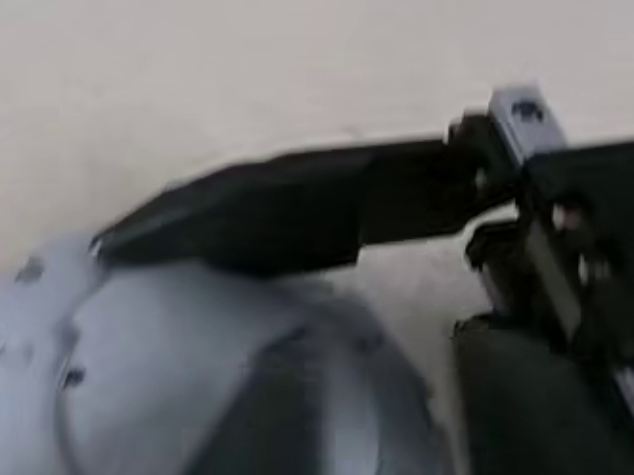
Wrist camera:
From the surface at x=510, y=261 to the grey metal housing at x=169, y=393 it is 7 cm.
From the viewpoint of this photo, the surface at x=69, y=445 is 12 cm away.
By my estimate, the grey metal housing at x=169, y=393 is 14 cm from the camera.
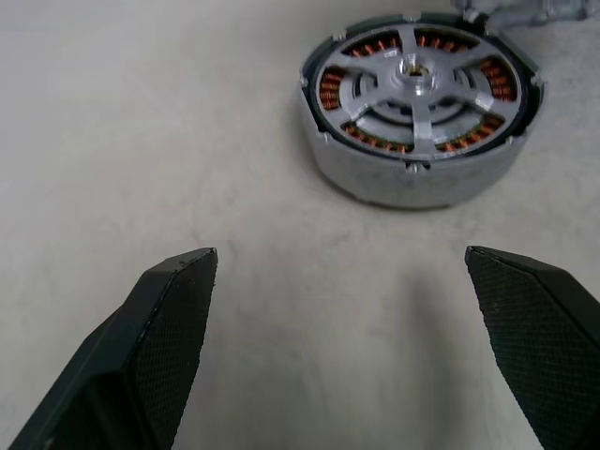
From the housing at x=412, y=183 to the surface at x=189, y=344 it is 7 cm.
From the viewpoint of this photo, the rotor at x=418, y=88 is 11 cm away.
By my estimate, the housing at x=412, y=183 is 10 cm from the camera.
